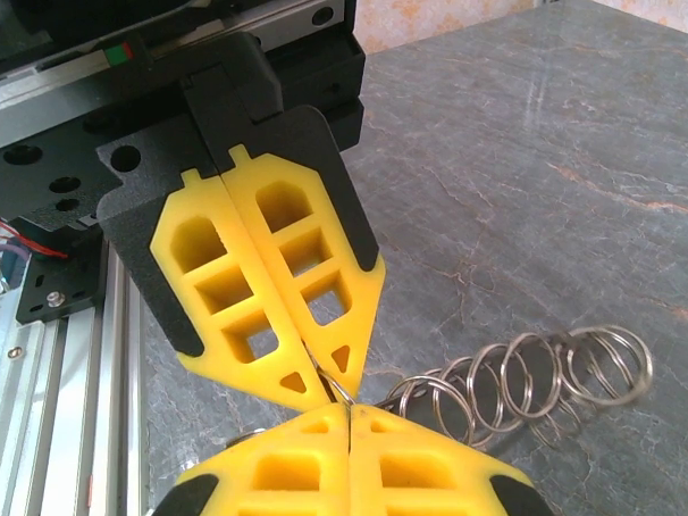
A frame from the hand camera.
> For this image, determine the depth of the spot at pixel <407, 268>. Roughly is fine.
~35 cm.
> Estimate the distance from the camera to the spot at pixel <262, 147>. Roughly is fine.
~10 cm.
> Could you estimate how far the spot at pixel <190, 23> is from the camera? Roughly is fine.
~10 cm.
> What's the distance to the spot at pixel <226, 404> from the camera position? Roughly is fine.
~29 cm.
